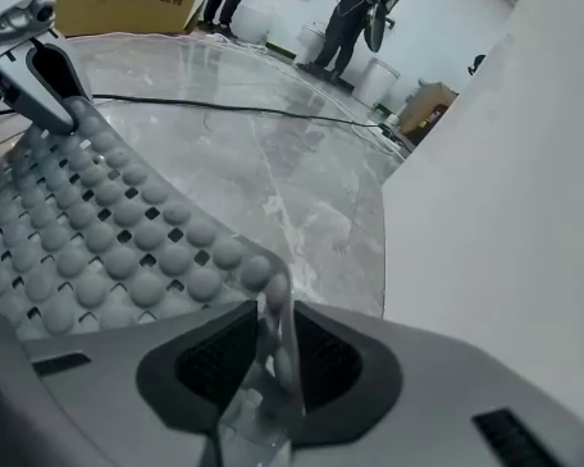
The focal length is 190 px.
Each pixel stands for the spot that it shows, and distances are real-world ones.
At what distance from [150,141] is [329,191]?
0.261m

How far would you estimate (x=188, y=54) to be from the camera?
0.445 meters

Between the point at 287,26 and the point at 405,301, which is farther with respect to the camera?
the point at 287,26

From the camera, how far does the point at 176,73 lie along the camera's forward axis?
31.3 cm

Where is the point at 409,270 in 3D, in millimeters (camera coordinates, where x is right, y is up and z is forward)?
(133, -45, 208)

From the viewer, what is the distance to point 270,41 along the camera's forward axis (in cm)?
186.1

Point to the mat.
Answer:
[74,245]

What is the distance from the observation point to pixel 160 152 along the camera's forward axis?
0.580 feet

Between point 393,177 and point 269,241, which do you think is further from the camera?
point 393,177

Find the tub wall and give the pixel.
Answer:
[548,233]

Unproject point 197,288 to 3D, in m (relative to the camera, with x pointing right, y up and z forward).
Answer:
(-0.068, -0.042, 0.132)

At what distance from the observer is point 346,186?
0.334 metres

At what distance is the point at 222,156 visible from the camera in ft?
0.730

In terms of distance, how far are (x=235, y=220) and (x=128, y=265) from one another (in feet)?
0.327

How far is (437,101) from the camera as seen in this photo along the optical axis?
140.0 cm

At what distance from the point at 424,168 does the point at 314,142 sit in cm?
22.1

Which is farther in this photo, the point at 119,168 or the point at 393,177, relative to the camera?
the point at 393,177

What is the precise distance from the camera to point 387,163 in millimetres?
576

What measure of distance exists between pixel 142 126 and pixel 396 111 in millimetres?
2924
